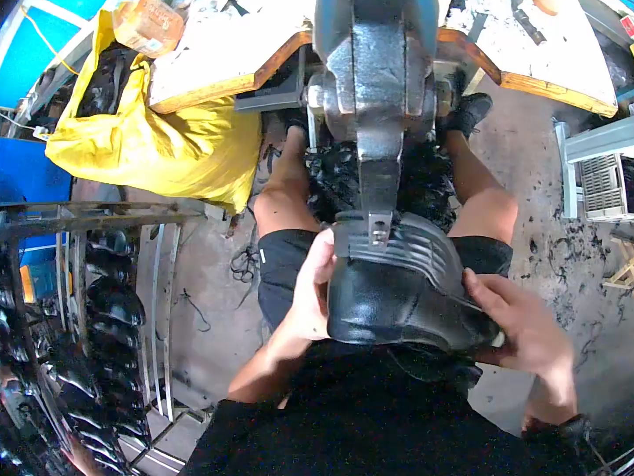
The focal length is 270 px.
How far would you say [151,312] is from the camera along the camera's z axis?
1042 millimetres

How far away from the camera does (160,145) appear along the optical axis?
45.9 centimetres

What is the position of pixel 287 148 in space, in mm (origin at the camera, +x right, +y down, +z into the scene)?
(-95, -270, 780)

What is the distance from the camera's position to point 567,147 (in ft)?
2.645

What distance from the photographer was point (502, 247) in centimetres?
46.6

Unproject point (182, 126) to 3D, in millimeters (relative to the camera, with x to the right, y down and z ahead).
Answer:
(-301, -240, 498)

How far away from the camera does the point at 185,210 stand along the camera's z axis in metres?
1.114

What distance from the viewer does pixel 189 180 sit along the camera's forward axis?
636mm

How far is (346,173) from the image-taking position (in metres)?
0.715

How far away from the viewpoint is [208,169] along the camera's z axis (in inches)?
26.58

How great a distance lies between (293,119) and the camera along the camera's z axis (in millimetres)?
788
